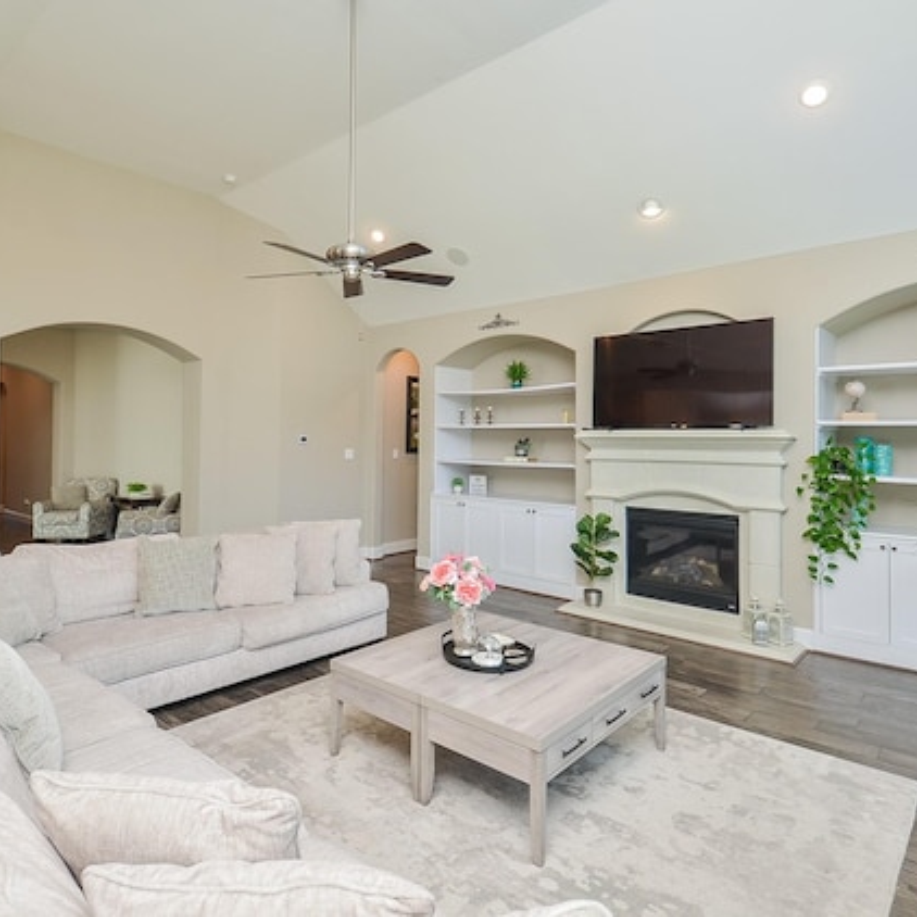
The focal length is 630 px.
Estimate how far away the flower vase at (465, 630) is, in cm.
289.5
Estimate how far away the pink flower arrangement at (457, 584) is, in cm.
276.8
